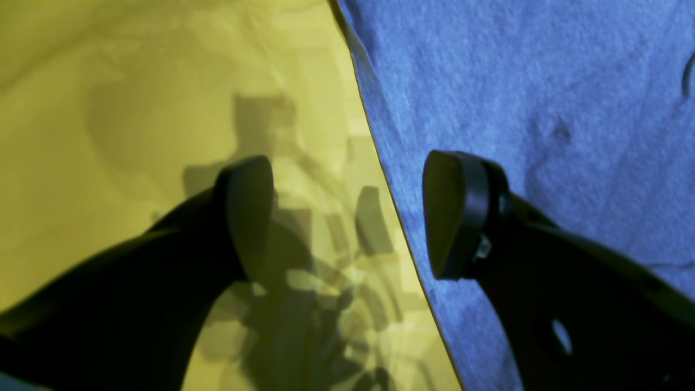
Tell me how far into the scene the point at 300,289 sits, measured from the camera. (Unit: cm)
The point at 300,289 appears at a camera distance of 20.7 cm.
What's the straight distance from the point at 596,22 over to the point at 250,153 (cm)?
The direct distance between the point at 596,22 and the point at 250,153 works out to 25.1 cm.
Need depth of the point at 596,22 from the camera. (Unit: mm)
Seen from the camera, the point at 596,22 lies at a depth of 196 mm.
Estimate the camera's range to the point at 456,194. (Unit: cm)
The point at 456,194 has a depth from the camera of 7.8 cm.
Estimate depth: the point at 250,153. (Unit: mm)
From the viewpoint of this photo, the point at 250,153 is 205 mm away.
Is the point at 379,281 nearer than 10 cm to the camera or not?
no
